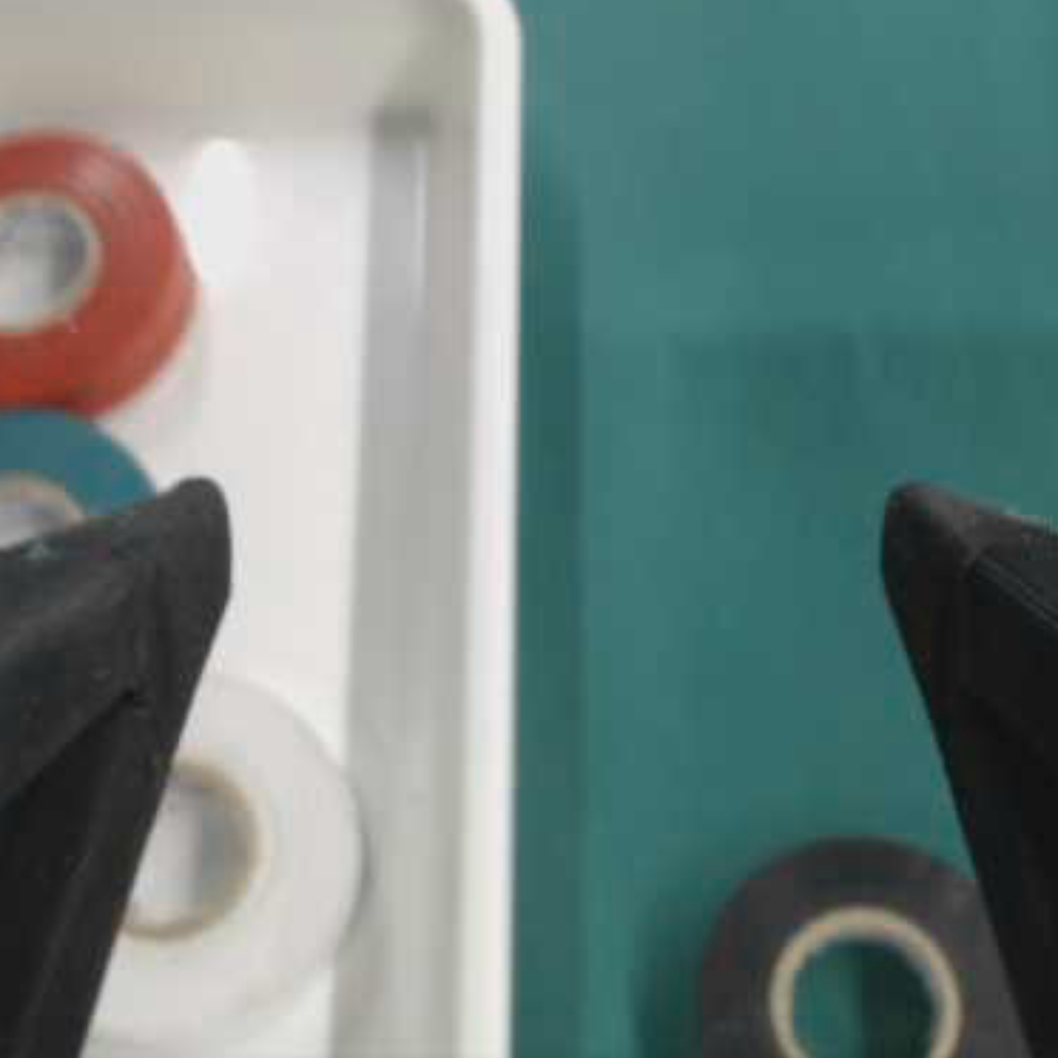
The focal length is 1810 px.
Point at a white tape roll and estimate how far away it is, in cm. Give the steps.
Position in the image: (254, 860)
Edges: (193, 1045), (300, 724)
Apparent size = sqrt((300 - 193)**2 + (1045 - 724)**2) = 338 px
Actual size ~ 7.0 cm
Depth = focal length * actual size / apparent size = 1810 * 7.0 / 338 = 37.5 cm
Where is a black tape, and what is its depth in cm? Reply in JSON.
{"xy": [871, 888], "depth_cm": 37.2}
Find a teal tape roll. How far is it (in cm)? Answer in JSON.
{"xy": [12, 476], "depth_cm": 41.6}
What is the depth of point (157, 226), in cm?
43.9
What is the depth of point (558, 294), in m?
0.45
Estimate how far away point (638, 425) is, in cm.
43.5
